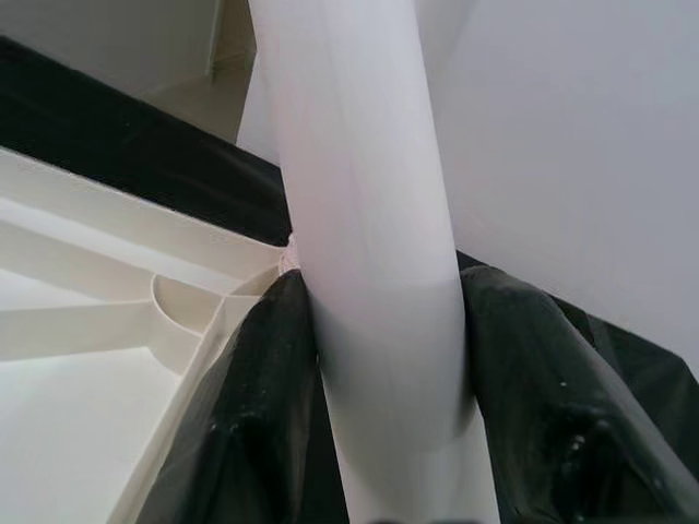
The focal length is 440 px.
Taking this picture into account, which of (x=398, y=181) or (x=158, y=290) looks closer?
(x=398, y=181)

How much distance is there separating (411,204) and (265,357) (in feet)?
0.113

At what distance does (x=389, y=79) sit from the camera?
2.93 inches

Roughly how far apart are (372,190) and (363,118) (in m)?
0.012

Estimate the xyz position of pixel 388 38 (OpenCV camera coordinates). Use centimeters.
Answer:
(0.6, -3.7, 7.4)

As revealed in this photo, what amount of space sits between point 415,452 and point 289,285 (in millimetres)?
38

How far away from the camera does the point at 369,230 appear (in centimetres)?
7.4

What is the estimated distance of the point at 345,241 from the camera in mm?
76

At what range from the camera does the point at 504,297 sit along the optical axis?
2.86 inches

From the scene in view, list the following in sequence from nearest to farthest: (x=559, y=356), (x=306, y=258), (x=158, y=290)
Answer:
(x=559, y=356) → (x=306, y=258) → (x=158, y=290)

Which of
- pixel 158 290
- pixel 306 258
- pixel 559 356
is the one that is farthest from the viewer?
pixel 158 290

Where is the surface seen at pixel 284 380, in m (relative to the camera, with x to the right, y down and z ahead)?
(-0.010, 0.018, 0.064)

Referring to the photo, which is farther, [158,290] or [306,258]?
[158,290]

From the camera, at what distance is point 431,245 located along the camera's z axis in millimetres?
77

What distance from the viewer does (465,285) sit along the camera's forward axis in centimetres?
8.4

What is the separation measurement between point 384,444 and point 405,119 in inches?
2.29

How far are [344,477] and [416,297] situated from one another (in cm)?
4.5

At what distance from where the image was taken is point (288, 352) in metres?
0.068

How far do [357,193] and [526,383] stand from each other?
3.9cm

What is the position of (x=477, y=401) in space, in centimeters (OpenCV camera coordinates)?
(2.3, 2.6, 8.0)

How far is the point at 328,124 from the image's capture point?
2.92 inches

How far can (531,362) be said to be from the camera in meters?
0.062
